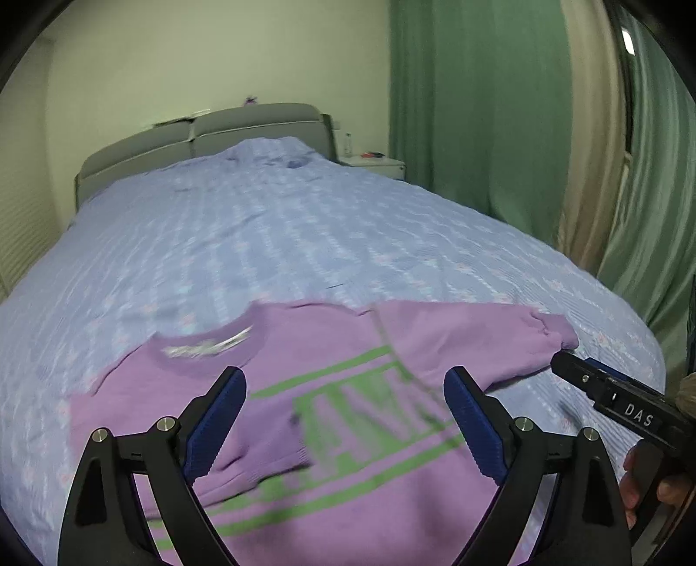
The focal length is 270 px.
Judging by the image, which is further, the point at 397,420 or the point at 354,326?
the point at 354,326

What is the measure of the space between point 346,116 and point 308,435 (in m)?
2.207

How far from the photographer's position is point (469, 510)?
141 millimetres

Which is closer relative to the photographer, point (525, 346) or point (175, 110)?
point (525, 346)

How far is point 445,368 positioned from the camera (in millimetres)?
243

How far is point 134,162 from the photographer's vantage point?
1115 millimetres

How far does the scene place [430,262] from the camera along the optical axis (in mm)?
407

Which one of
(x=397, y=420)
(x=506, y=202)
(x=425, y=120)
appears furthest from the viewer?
(x=425, y=120)

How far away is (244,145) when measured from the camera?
1.109 meters

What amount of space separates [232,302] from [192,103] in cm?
189.9

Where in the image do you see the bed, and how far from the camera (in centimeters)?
[270,235], 47.5 centimeters

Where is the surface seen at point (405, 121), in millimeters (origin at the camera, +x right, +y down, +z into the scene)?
(463, -1324, 1682)

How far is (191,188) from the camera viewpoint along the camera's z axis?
35.18 inches

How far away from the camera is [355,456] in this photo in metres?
0.187

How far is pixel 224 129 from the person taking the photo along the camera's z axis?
1.324 metres

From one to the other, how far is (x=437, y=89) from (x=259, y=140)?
1.187 m

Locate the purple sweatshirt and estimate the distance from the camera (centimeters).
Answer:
(348, 418), 21.3 centimeters

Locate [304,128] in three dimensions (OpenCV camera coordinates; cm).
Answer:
(-25.8, -110.0, 150.4)

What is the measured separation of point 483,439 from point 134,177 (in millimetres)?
1763
